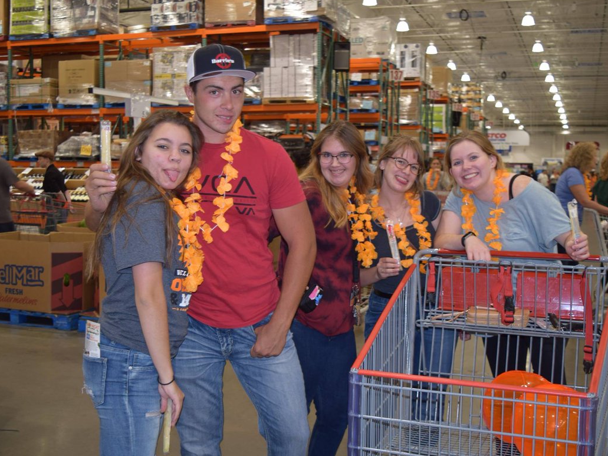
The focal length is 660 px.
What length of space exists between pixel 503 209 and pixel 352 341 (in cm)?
84

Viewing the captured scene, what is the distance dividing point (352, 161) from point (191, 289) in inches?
39.8

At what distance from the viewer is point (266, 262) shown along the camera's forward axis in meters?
2.21

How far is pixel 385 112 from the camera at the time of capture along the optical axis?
410 inches

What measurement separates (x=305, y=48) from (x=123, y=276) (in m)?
5.75

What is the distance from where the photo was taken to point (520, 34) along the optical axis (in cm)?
1878

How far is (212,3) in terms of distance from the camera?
7.71 m

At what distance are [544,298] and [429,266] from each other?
431 millimetres

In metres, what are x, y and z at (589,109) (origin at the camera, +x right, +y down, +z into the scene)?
(15.07, -6.26, 34.41)

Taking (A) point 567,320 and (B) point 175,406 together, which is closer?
(B) point 175,406

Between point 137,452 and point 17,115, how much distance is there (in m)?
9.07

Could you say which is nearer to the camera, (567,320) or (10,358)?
(567,320)

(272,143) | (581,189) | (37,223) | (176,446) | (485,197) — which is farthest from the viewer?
(37,223)

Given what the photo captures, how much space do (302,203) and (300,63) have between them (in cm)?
530

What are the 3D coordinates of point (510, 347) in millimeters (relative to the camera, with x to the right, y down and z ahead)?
(1006, 581, 3185)

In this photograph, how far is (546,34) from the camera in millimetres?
18481

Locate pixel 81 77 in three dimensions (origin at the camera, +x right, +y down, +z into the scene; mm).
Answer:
(-3022, -2045, 9067)

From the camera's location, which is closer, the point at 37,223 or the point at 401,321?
the point at 401,321

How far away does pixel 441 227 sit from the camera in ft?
9.46

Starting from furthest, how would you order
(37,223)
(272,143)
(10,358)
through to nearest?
(37,223) → (10,358) → (272,143)

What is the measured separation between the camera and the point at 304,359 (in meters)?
2.63

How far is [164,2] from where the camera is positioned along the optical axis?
26.3 feet

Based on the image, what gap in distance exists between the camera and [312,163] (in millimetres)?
2796
